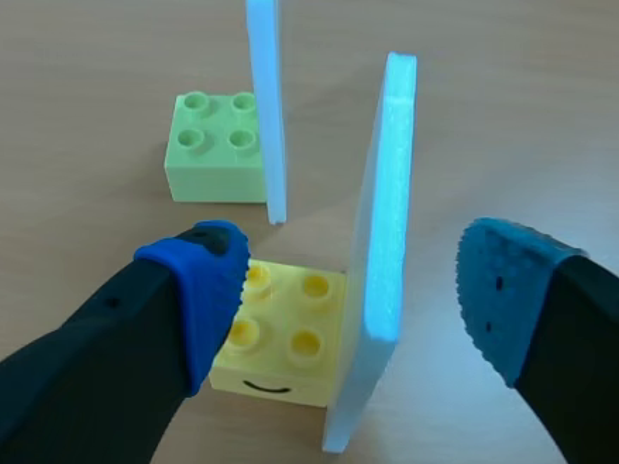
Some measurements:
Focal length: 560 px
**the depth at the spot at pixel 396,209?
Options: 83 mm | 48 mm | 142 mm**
83 mm

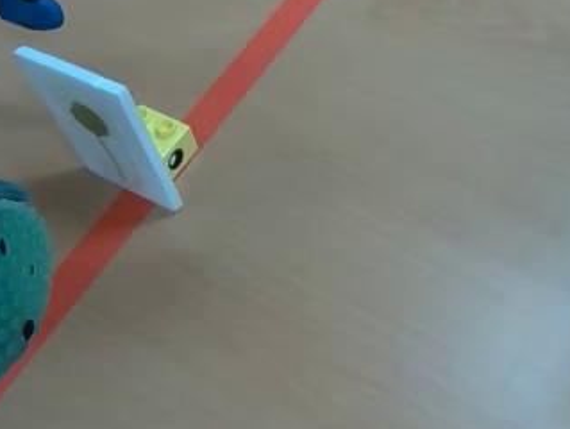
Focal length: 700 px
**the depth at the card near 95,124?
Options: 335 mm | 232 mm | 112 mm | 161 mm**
335 mm

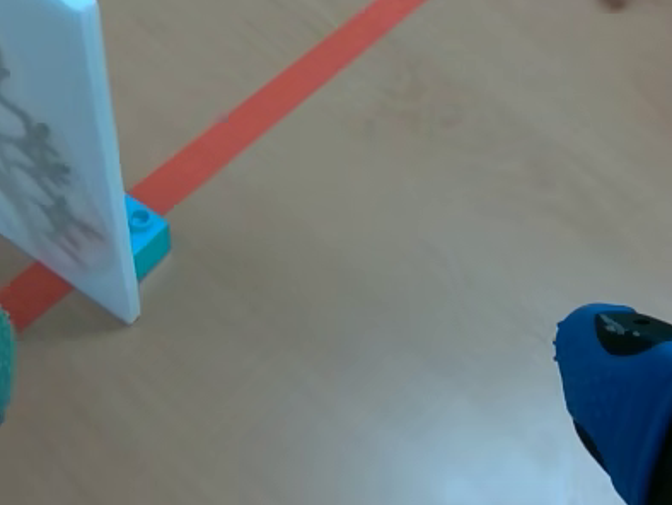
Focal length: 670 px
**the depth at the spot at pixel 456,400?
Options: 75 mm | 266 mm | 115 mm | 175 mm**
266 mm

